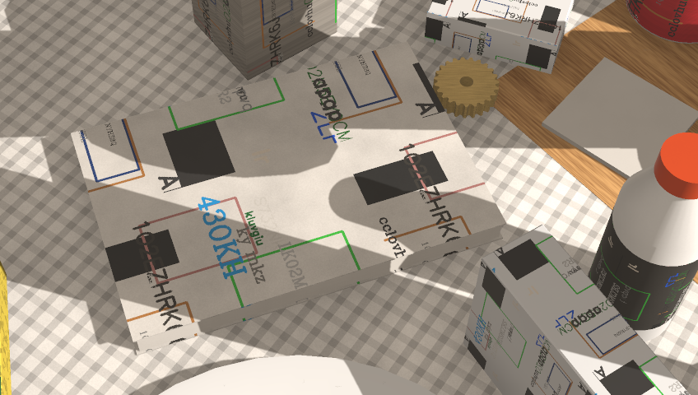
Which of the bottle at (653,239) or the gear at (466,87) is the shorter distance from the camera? the bottle
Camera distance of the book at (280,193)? roughly 25.8in
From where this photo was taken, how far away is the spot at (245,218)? roughly 25.4in
